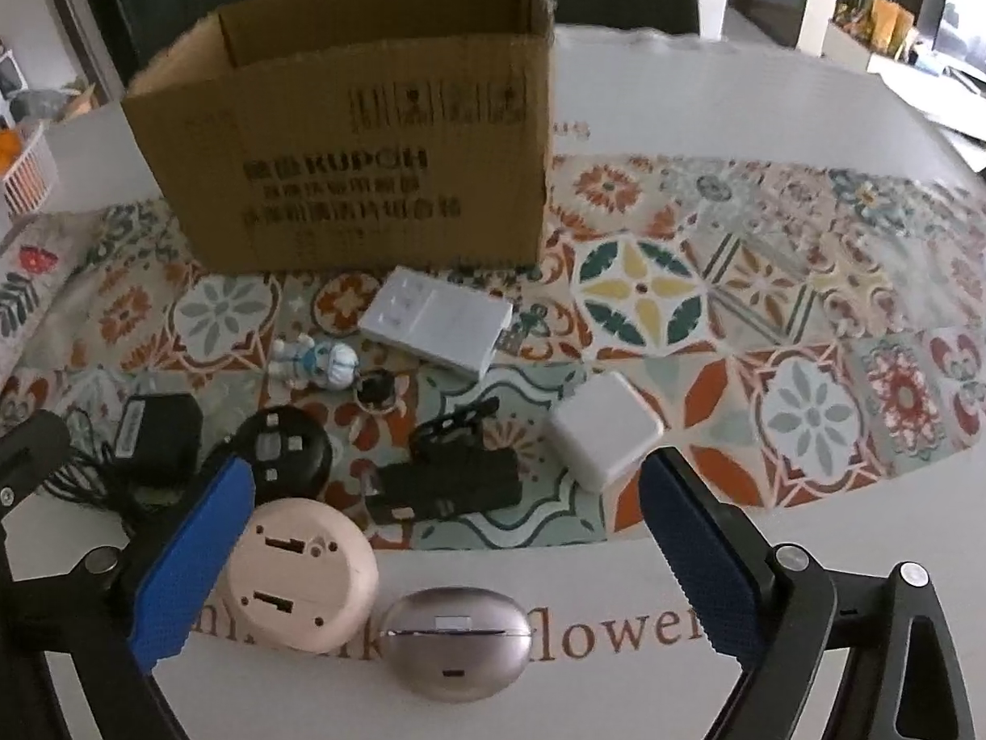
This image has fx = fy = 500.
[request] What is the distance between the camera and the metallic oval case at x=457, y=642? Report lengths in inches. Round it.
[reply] 6 inches
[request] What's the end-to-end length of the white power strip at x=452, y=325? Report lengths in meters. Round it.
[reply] 0.07 meters
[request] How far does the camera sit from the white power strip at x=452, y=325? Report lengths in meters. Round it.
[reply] 0.27 meters
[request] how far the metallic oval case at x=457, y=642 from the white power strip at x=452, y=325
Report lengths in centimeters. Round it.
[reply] 16 centimeters
